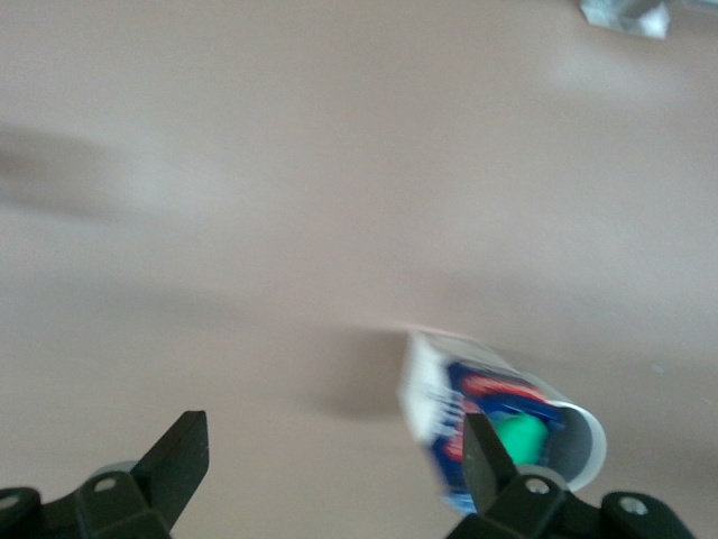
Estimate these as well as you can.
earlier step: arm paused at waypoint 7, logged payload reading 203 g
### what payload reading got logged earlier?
203 g

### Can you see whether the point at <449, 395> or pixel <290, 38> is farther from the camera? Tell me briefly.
The more distant is pixel <290, 38>.

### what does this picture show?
a slightly blurry view past two black gripper jaws at a colourful printed package on a pale, mostly empty surface.

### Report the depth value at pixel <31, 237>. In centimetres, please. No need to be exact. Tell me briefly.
Depth: 43 cm.

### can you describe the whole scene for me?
a plain pale surface fills most of the view, with a couple of soft shadows on it. near the lower right there's a white, blue and red printed package with a green patch and a round white-rimmed opening, partly hidden by a black gripper jaw. the other jaw is at the lower left, and a bit of something clear and shiny pokes in at the top right.

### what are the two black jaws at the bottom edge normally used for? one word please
gripping

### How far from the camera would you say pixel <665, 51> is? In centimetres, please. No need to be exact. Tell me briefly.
Somewhere near 43 cm.

